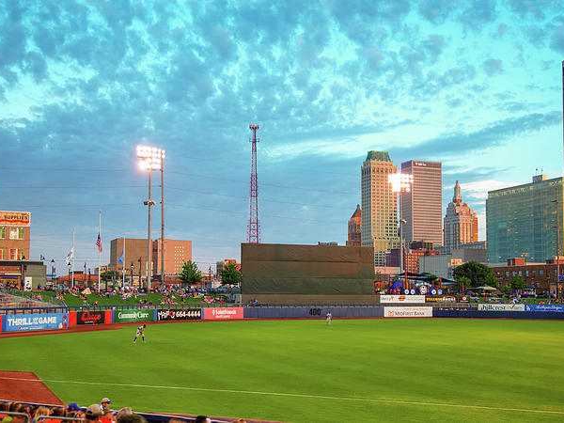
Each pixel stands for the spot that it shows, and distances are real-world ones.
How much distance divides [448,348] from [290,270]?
1315 inches

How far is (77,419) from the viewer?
8.61 metres

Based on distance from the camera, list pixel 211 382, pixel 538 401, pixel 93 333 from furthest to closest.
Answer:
pixel 93 333 > pixel 211 382 > pixel 538 401

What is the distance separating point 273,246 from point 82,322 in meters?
24.0

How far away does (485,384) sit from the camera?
22493 millimetres

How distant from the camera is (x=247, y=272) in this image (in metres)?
65.6

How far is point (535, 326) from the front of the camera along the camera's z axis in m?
53.2

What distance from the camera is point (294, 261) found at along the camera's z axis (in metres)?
67.3

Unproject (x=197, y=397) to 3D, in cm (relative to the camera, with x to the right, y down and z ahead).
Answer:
(-290, 640, 1996)

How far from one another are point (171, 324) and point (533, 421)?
4048 centimetres

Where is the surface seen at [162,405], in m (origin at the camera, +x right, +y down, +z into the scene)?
(-3.84, 6.23, 18.57)

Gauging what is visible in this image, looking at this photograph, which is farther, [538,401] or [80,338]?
[80,338]

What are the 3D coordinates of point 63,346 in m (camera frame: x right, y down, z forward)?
(-13.34, 8.24, 35.26)

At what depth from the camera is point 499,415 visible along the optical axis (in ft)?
57.2

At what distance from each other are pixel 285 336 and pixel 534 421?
26.0 metres

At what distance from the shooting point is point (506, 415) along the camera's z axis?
1756 centimetres

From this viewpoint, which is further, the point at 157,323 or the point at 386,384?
the point at 157,323

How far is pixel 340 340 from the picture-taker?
39.2 m

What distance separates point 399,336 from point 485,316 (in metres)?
28.8

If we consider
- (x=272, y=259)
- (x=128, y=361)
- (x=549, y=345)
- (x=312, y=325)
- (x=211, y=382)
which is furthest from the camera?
(x=272, y=259)

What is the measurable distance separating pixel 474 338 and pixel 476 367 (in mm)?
14545

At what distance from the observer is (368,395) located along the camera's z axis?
20492 millimetres

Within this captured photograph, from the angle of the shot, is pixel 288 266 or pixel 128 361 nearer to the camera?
pixel 128 361
